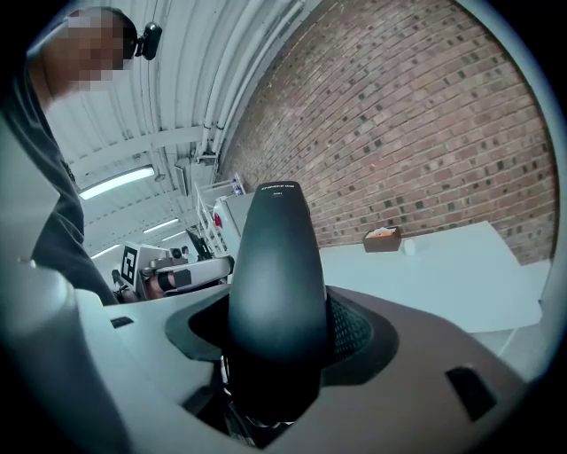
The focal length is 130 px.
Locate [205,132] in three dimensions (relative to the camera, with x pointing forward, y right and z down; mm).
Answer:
(1383, -979, -1148)

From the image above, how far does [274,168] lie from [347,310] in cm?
144.5

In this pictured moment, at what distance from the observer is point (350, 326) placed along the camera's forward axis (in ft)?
0.199

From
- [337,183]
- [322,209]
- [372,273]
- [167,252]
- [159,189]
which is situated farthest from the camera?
[159,189]

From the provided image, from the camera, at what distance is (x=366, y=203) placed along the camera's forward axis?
805 mm

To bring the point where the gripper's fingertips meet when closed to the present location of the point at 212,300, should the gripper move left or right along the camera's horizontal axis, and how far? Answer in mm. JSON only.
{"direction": "left", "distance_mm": 38}

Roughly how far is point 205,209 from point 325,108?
1.602 metres

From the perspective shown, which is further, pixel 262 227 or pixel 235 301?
pixel 262 227

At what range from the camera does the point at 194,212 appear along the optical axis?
4366mm

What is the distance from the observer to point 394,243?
58.7 cm

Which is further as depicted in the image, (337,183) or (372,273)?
(337,183)

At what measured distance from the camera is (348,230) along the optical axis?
97.5 centimetres

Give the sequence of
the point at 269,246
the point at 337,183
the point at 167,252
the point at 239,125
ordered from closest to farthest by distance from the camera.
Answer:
the point at 269,246, the point at 167,252, the point at 337,183, the point at 239,125

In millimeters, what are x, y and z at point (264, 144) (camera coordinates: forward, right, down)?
(1339, -186, -846)

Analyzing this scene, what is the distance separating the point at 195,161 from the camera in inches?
78.89

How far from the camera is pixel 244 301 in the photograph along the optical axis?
0.077 meters

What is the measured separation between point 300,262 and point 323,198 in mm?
1037

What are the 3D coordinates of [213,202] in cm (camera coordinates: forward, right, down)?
(187.0, -101.5, -29.2)

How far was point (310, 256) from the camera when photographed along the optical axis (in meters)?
0.095

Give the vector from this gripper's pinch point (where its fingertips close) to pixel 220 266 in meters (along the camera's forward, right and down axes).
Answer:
(0.040, -0.066, 0.000)

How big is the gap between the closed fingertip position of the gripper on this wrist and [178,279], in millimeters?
117

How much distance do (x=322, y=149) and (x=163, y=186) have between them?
359.6cm

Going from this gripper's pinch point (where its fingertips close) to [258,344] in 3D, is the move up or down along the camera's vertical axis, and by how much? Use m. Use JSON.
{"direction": "down", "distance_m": 0.020}

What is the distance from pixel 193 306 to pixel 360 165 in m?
0.975

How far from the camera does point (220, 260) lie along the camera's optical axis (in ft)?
0.486

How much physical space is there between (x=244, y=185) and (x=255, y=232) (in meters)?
2.067

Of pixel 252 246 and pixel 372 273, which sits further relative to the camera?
pixel 372 273
